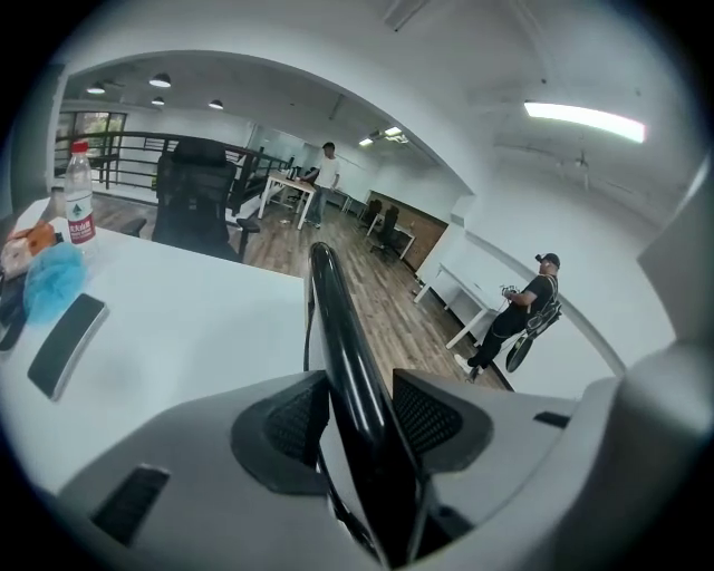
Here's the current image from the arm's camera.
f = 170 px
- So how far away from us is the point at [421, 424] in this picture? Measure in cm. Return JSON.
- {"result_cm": 6.8}
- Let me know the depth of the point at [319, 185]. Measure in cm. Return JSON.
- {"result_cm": 317.3}
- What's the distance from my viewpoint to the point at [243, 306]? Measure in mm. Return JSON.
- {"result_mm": 297}
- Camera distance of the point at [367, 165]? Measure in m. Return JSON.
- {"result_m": 5.428}
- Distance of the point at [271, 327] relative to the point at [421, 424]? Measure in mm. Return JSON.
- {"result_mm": 302}
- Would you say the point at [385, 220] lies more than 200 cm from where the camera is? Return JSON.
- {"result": true}
